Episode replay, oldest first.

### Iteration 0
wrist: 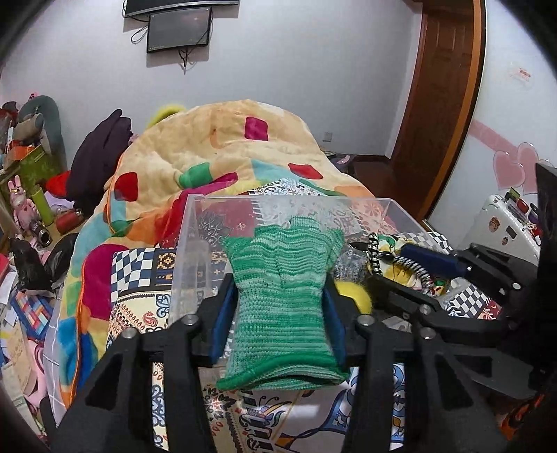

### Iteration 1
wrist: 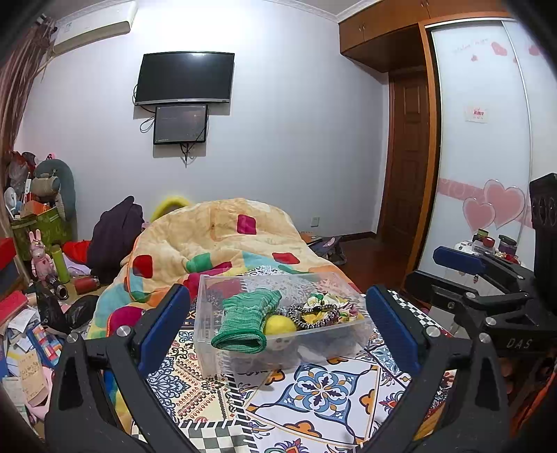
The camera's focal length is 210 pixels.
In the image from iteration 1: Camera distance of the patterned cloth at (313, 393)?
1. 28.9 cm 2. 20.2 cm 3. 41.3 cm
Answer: 2
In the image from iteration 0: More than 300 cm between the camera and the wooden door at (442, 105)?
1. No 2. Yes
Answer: 1
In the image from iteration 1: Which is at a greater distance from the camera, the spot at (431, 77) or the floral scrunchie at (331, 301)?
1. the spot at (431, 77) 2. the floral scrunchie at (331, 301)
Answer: 1
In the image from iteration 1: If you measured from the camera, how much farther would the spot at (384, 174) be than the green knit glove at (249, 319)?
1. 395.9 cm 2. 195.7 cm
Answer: 2
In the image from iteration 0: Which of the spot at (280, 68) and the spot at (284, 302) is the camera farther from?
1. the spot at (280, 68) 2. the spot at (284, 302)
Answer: 1
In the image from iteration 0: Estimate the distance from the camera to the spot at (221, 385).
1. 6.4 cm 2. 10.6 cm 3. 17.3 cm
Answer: 1
